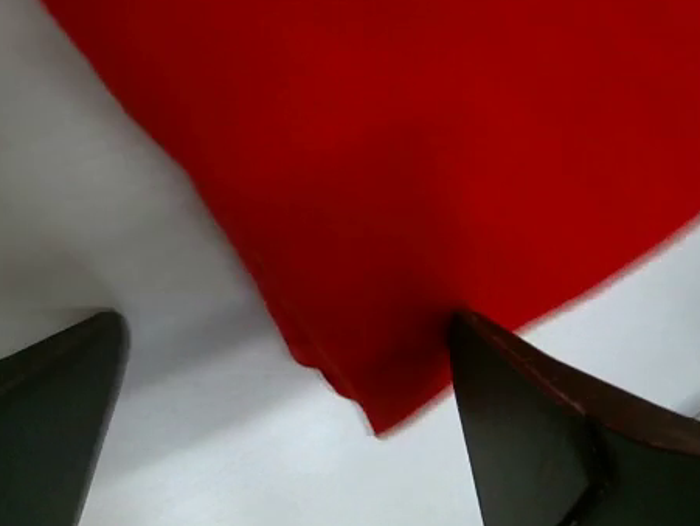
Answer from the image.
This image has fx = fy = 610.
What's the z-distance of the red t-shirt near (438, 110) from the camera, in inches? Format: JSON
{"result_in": 5.9}

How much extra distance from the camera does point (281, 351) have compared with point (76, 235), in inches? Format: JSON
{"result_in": 2.2}

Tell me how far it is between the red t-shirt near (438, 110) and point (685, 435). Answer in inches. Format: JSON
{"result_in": 3.7}

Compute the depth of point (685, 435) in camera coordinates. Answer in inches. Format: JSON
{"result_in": 3.0}

